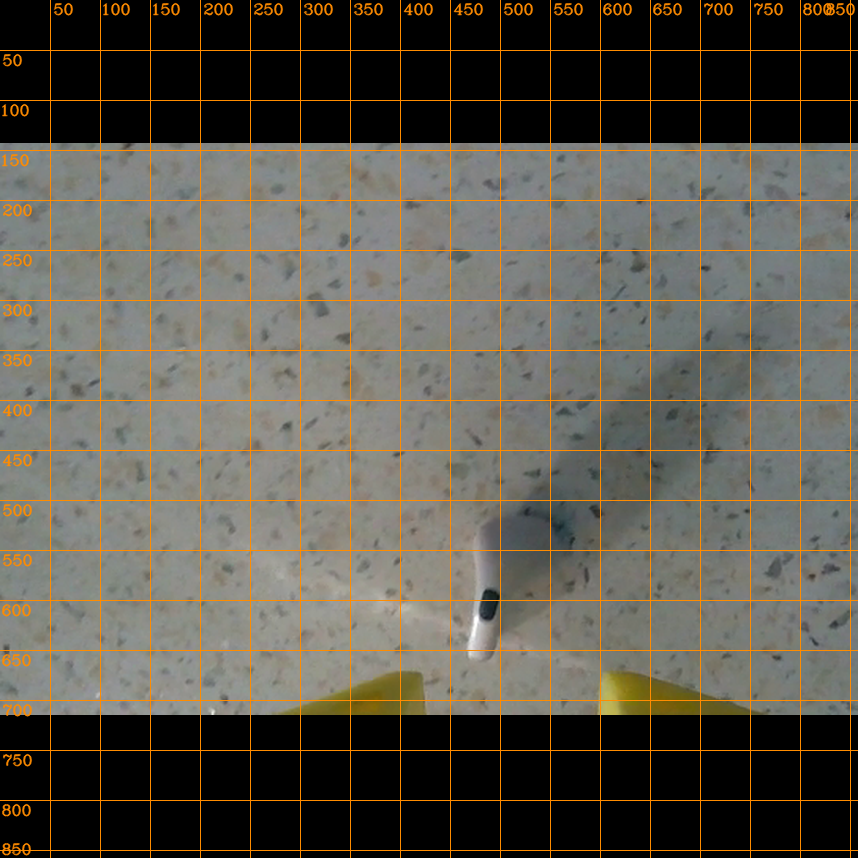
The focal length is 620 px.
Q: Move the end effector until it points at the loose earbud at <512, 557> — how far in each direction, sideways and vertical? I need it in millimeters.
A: right by 0 millimeters; up by 9 millimeters
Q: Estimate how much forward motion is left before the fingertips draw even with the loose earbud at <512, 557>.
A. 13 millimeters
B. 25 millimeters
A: B
